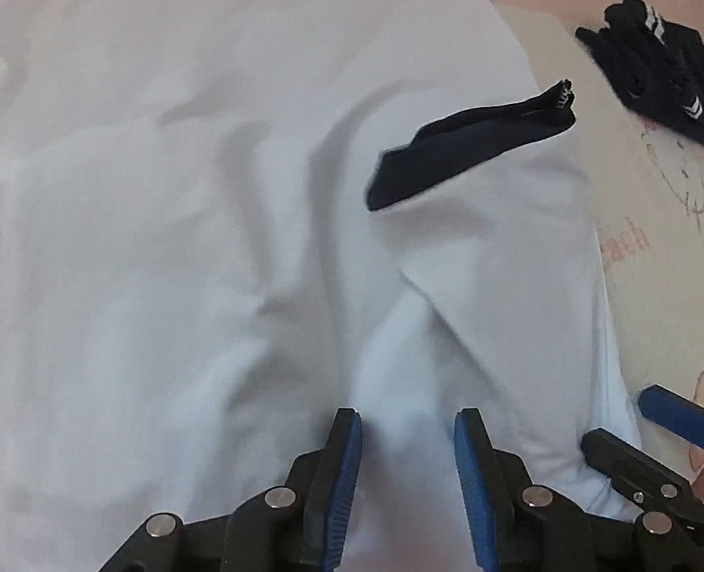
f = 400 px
measured depth of the white garment at (165, 224) ... 6 in
camera range to pixel (193, 200) ... 6 in
depth to pixel (280, 344) ... 5 in
more distant: pixel (83, 340) or pixel (167, 182) ... Pixel (167, 182)
the white garment at (165, 224) distance from pixel (359, 151) ... 3 in
pixel (204, 225) depth value ... 6 in
